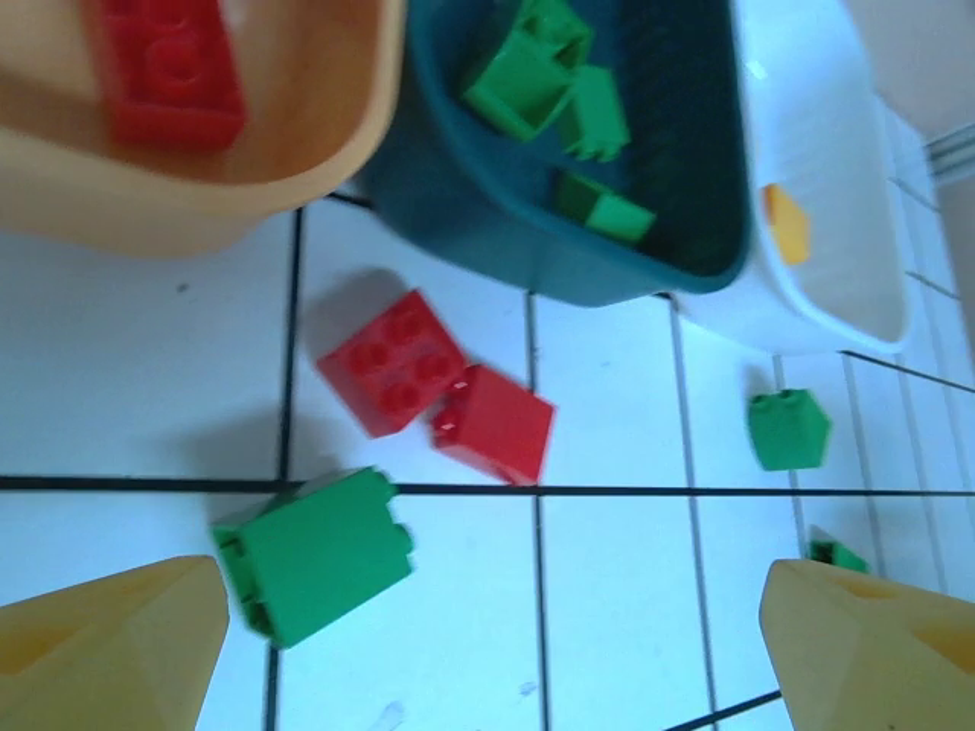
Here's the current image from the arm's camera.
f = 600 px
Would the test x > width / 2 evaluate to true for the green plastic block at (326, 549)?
No
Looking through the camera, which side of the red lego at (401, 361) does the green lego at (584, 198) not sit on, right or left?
Left
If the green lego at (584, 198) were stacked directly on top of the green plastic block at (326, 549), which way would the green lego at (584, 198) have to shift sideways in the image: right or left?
Left
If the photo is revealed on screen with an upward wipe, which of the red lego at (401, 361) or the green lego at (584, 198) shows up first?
The red lego
